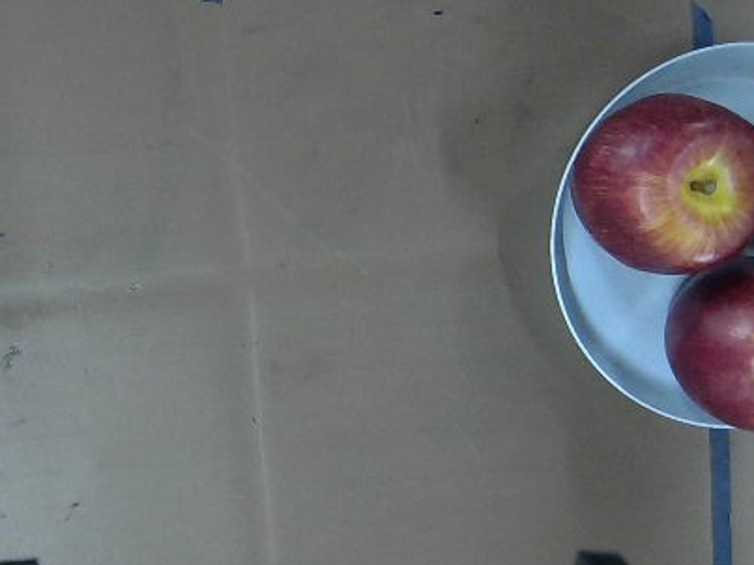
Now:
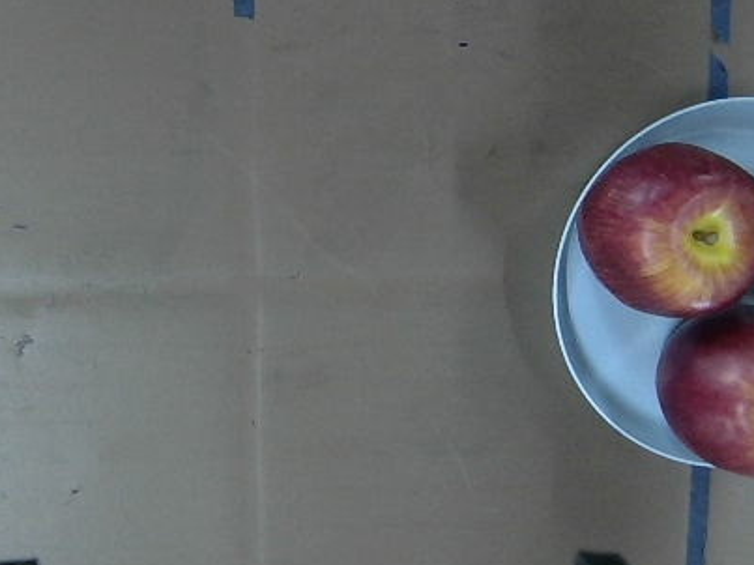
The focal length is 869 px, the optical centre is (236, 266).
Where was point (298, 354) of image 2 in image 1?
[294, 344]
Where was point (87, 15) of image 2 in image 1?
[50, 13]
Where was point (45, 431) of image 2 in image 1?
[40, 443]
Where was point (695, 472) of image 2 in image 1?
[713, 435]
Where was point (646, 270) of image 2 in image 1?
[645, 226]
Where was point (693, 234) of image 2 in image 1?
[690, 185]
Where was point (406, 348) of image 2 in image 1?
[405, 330]
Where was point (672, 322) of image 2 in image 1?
[677, 280]
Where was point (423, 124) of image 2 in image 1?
[404, 97]
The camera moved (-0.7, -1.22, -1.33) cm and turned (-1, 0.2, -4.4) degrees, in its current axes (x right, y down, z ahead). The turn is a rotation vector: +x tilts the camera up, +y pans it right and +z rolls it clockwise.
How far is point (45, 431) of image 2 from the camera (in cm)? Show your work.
In image 1: (40, 443)
Lens distortion: small
Corrected for the turn = (40, 443) rotated by (1, -0.2, 4.4) degrees = (25, 412)
Parallax in x = 25 − 45 = -20 px
Pixels from centre = 25 − 236 = -211 px
Depth = (focal length × move right − pixels from centre × move ahead) ÷ parallax = (869 × (-0.7) − (-211) × (-1.33)) ÷ (-20) = (-608.3 − 280.63) ÷ (-20) = -888.93 ÷ (-20) = 44.4 cm
